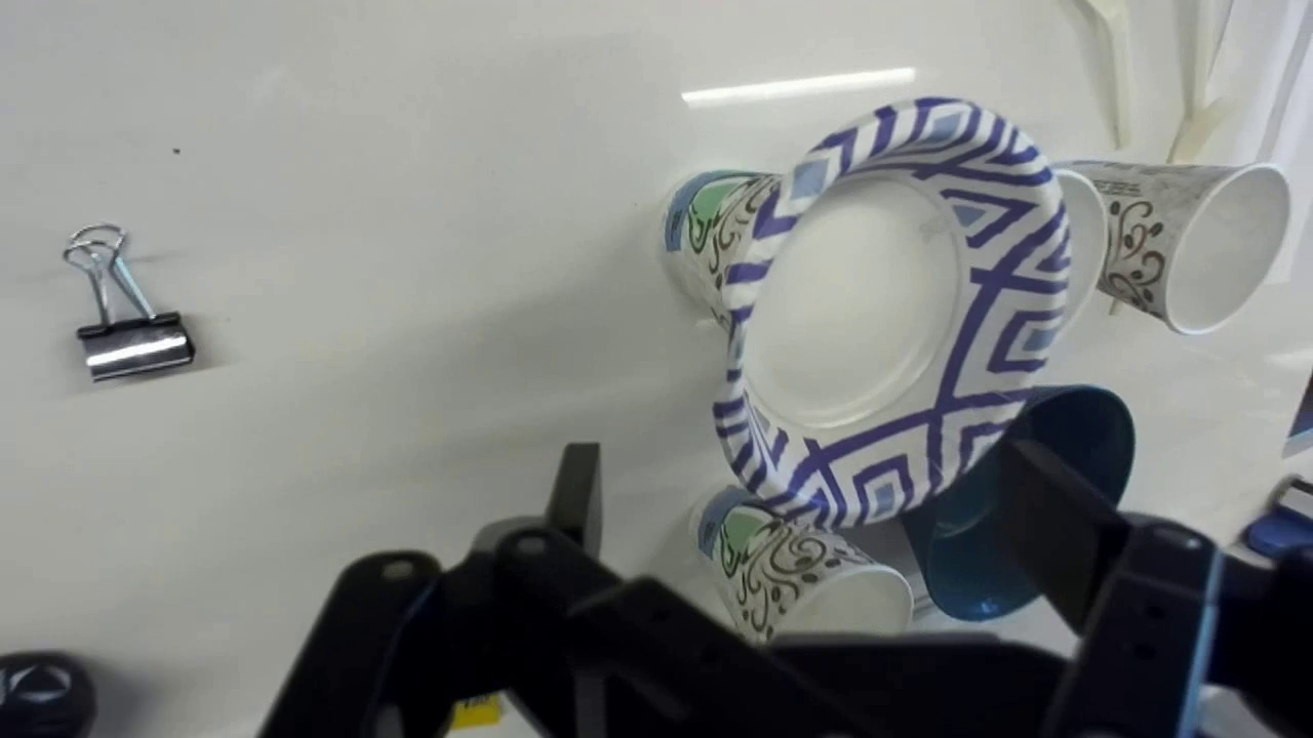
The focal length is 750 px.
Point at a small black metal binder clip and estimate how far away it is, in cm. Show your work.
Location: (144, 344)
Opposite edges: (112, 224), (142, 372)
Span in the image = sqrt((142 - 112)^2 + (372 - 224)^2) = 151 px
Physical span ≈ 5.5 cm
Depth = focal length * physical span / span in the image = 750 * 5.5 / 151 = 27.3 cm
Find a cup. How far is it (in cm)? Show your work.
Location: (1196, 216)
Opposite edges: (1174, 330), (1177, 166)
Span in the image = sqrt((1177 - 1174)^2 + (330 - 166)^2) = 164 px
Physical span ≈ 8.2 cm
Depth = focal length * physical span / span in the image = 750 * 8.2 / 164 = 37.5 cm
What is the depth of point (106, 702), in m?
0.348
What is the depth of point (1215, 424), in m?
0.658
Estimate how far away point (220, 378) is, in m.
0.312
